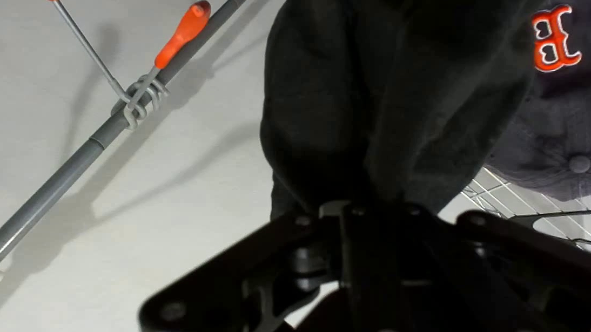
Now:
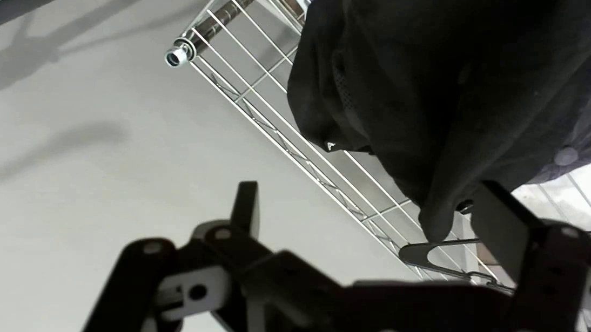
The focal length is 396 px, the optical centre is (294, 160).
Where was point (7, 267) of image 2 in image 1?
[209, 235]
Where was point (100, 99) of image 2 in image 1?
[246, 103]
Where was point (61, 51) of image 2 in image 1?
[214, 68]
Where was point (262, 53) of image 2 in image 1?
hidden
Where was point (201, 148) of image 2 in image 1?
hidden
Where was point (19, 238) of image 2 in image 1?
[213, 215]
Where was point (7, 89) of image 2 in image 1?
[186, 105]
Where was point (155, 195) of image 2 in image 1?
hidden
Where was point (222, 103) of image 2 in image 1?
hidden
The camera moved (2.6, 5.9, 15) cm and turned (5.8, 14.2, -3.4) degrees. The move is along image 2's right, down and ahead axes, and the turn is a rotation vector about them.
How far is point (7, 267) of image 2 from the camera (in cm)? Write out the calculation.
Match in image 1: (209, 235)
Lens distortion: small
With the camera's turn undone = (209, 235) rotated by (-5.8, -14.2, 3.4) degrees = (88, 278)
Shift in x = 88 − 7 = 81 px
Pixels from centre = 88 − 294 = -206 px
Depth = (focal length × move right − pixels from centre × move ahead) ÷ shift = (396 × 2.6 − (-206) × 15) ÷ 81 = (1029.6 − (-3090)) ÷ 81 = 4119.6 ÷ 81 = 50.9 cm
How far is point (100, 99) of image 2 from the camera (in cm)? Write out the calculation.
Match in image 1: (246, 103)
Lens distortion: small
With the camera's turn undone = (246, 103) rotated by (-5.8, -14.2, 3.4) degrees = (145, 135)
Shift in x = 145 − 100 = 45 px
Pixels from centre = 145 − 294 = -149 px
Depth = (focal length × move right − pixels from centre × move ahead) ÷ shift = (396 × 2.6 − (-149) × 15) ÷ 45 = (1029.6 − (-2235)) ÷ 45 = 3264.6 ÷ 45 = 72.5 cm
